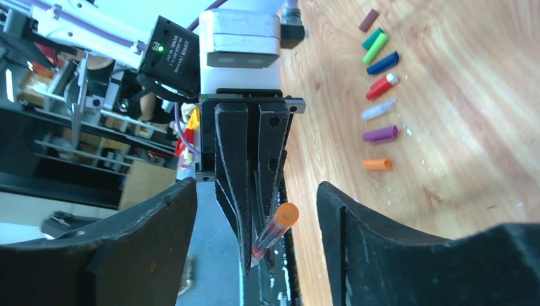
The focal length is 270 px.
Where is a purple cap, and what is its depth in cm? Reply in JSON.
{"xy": [383, 135], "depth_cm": 31.0}
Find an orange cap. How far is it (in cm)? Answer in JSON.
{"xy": [287, 213], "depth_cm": 11.4}
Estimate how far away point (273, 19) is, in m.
0.152
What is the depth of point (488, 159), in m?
0.227
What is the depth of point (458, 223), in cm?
23.1
